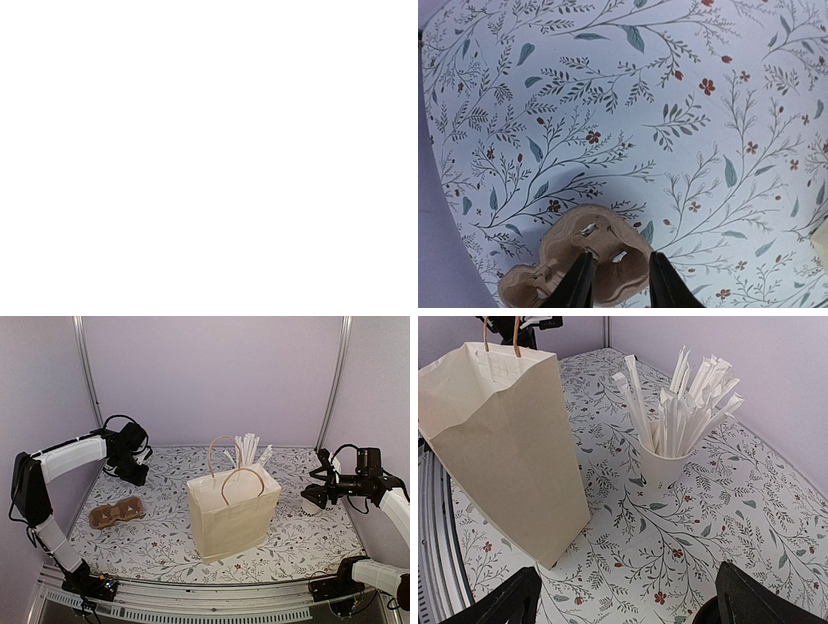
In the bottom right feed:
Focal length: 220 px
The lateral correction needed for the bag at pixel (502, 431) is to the left.
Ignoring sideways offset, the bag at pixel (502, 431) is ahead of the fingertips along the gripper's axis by 7.0 cm.
